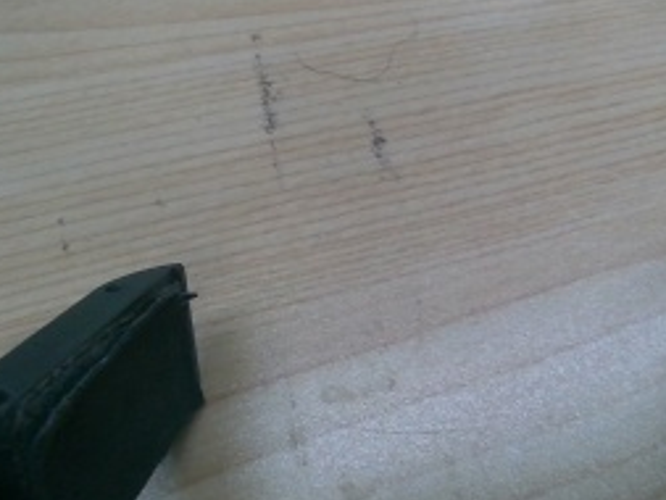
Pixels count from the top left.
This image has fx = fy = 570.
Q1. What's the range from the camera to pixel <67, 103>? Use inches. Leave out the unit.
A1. 5.4

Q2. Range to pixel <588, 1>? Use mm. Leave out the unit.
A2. 131

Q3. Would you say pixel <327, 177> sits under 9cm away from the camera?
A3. No

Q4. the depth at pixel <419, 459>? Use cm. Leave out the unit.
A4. 9.3

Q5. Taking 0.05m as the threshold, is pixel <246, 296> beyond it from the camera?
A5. Yes

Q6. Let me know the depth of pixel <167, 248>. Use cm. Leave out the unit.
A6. 11.8

